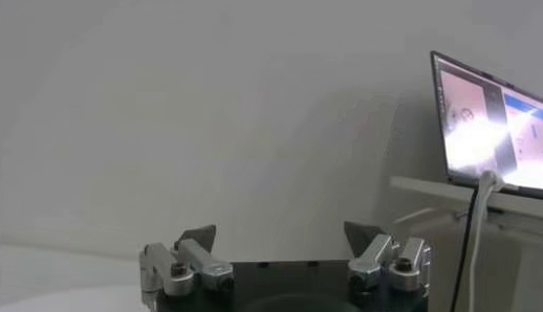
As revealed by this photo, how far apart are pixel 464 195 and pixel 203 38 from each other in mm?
454

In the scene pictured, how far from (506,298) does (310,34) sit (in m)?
0.529

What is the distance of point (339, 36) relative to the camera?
0.642 meters

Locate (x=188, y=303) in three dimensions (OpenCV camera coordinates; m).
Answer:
(-0.032, 0.057, 0.133)

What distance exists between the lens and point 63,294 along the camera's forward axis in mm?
346

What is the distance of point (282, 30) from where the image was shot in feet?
1.987

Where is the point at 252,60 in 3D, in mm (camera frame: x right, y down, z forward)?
(-33, -164, 592)

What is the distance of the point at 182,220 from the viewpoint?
0.574 metres

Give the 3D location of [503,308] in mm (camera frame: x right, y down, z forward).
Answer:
(349, 229, 511)

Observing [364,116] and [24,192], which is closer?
[24,192]

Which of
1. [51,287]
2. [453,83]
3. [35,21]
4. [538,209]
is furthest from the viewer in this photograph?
[453,83]

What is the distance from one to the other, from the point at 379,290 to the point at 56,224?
20.75 inches

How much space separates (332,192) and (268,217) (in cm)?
13.4

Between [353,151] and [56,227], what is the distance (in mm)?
520

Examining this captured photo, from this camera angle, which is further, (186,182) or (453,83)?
(453,83)

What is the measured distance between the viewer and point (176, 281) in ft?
0.450

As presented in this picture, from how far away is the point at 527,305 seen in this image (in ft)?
1.595

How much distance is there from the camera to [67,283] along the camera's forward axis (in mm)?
423

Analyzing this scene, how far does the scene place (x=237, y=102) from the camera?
589 millimetres

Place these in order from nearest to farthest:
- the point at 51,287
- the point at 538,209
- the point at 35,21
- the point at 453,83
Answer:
1. the point at 538,209
2. the point at 51,287
3. the point at 35,21
4. the point at 453,83

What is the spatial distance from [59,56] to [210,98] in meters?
0.228

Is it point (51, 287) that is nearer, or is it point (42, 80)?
point (51, 287)

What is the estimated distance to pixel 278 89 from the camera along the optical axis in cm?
61.1
